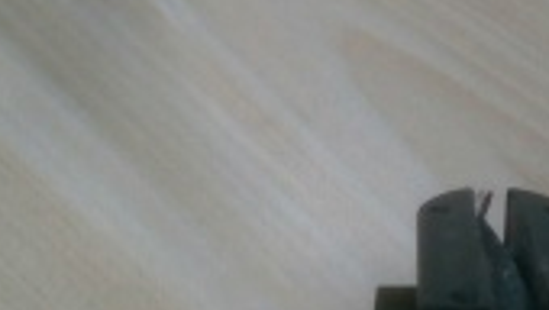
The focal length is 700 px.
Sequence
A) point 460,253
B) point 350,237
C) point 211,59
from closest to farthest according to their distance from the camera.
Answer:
point 460,253 → point 350,237 → point 211,59

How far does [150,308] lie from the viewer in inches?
5.35

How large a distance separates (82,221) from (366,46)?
0.068 m

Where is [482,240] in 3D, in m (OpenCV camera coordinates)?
(0.027, 0.011, 0.088)

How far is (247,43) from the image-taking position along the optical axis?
0.529 feet

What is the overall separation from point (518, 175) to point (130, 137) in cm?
8.0

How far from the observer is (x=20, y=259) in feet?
0.477

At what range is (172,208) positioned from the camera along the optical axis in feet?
0.476

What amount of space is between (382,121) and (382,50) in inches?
0.71

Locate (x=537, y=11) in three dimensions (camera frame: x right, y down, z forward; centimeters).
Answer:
(5.9, -3.3, 15.3)

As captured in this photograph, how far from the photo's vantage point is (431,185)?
0.137m

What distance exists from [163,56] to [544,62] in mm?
83

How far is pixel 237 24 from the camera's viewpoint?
16.4 centimetres

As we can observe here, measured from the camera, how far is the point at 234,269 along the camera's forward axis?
0.136 metres

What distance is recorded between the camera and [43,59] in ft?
0.551

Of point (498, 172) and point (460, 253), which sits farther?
point (498, 172)

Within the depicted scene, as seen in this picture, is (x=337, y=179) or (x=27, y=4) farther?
(x=27, y=4)

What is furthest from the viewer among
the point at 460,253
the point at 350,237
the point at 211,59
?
the point at 211,59

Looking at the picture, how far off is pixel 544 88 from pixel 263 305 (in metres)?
0.074

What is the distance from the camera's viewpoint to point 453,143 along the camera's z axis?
0.141 m

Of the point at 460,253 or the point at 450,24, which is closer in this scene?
the point at 460,253

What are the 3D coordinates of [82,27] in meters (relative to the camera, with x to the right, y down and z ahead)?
(-0.041, -0.028, 0.171)
